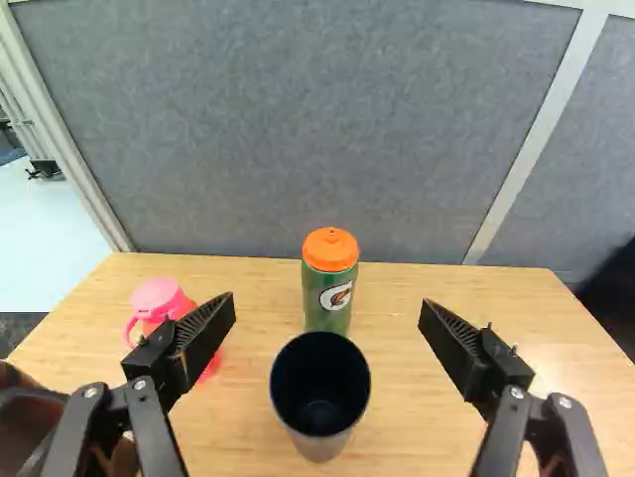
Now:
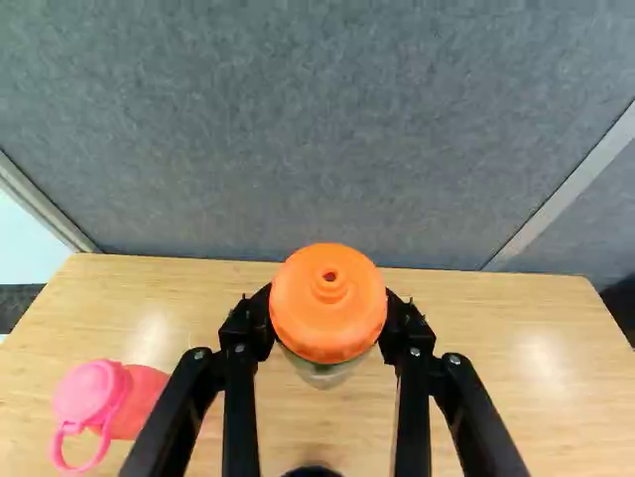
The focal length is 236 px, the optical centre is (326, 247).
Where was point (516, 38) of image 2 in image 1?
[444, 81]
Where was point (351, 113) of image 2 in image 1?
[343, 132]
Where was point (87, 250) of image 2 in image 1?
[125, 250]
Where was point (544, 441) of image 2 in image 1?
hidden
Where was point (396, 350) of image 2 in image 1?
on the gripper
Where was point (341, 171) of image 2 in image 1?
[338, 175]
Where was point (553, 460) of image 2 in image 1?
hidden
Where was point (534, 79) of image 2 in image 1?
[462, 106]
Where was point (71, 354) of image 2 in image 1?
[108, 323]
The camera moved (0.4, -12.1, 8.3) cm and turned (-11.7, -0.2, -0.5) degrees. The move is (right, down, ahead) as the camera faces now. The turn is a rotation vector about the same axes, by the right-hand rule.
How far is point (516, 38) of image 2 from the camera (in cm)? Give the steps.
In image 1: (444, 81)
Lens distortion: too large to triangulate
Depth by eye ≈ 21.7 cm
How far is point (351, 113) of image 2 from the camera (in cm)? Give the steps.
In image 1: (343, 132)
Lens distortion: small
Without the rotation = (343, 132) rotated by (11.7, 0.2, 0.5) degrees = (348, 65)
Shift in y = 65 − 113 = -48 px
Pixels from centre = 65 − 247 = -182 px
Depth = (focal length × move down − pixels from centre × move ahead) / shift = (236 × (-12.1) − (-182) × 8.3) / (-48) = (-2855.6 − (-1510.6)) / (-48) = -1345 / (-48) = 28.0 cm
